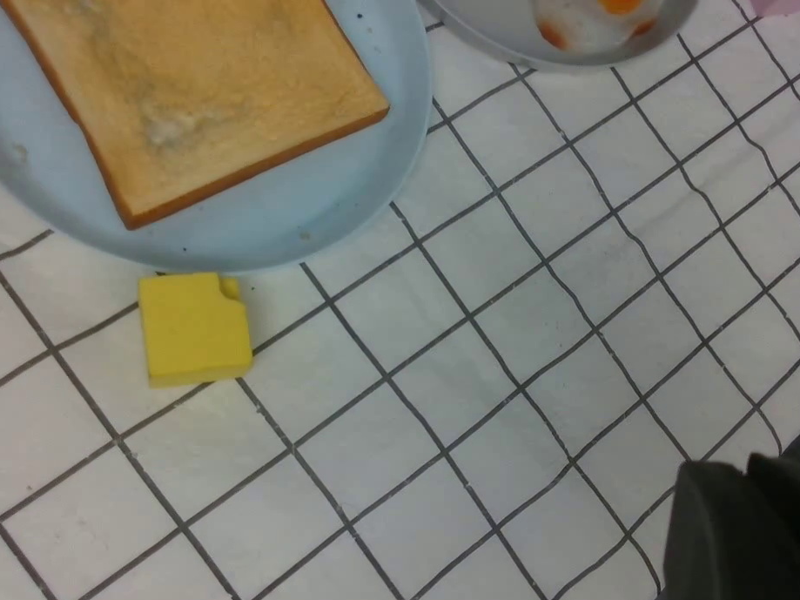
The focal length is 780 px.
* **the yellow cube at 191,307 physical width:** 3.6 cm
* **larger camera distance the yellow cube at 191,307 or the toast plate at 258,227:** The toast plate
